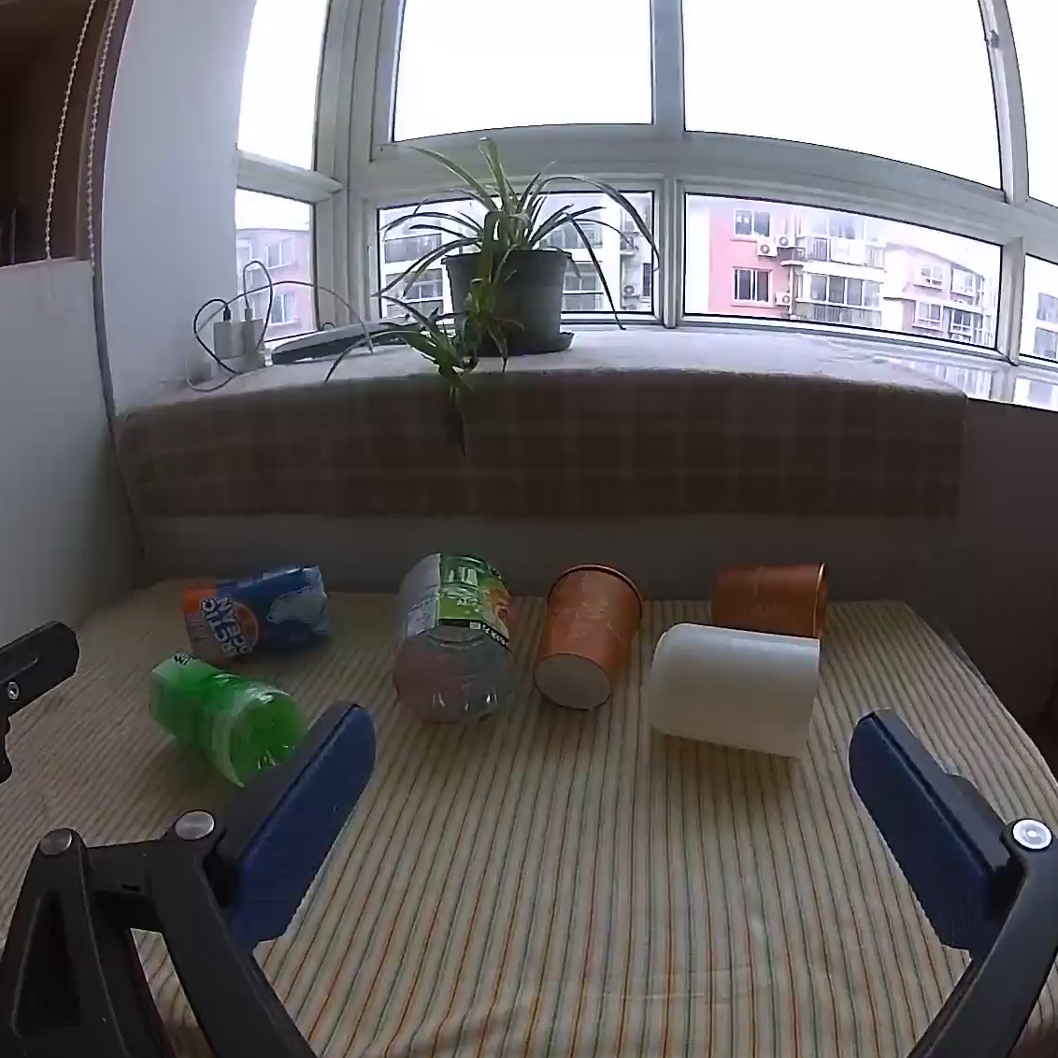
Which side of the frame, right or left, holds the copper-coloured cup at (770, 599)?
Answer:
right
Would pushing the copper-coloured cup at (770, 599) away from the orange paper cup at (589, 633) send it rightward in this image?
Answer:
yes
